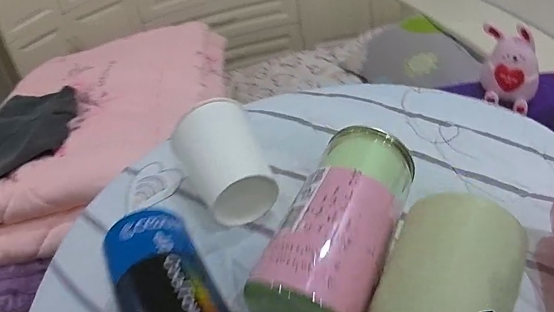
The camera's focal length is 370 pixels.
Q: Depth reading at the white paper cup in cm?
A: The estimated depth of the white paper cup from the camera is 26.2 cm.
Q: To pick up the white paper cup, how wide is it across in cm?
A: The breadth of the white paper cup is about 6.0 cm.
